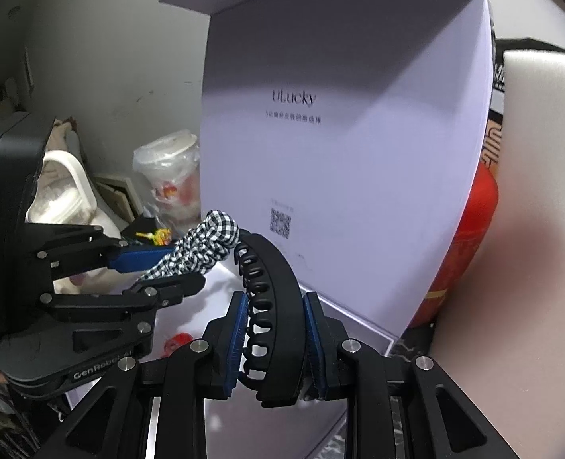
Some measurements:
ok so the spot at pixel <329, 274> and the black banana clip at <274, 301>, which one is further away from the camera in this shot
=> the spot at pixel <329, 274>
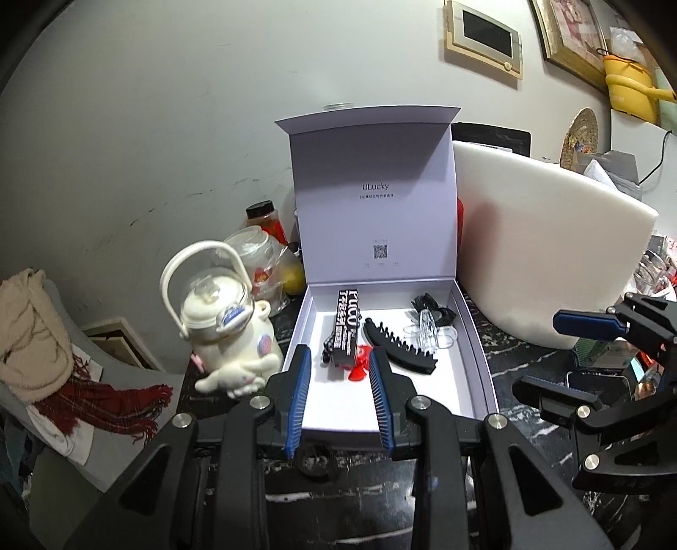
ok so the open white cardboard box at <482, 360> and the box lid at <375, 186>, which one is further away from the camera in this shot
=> the box lid
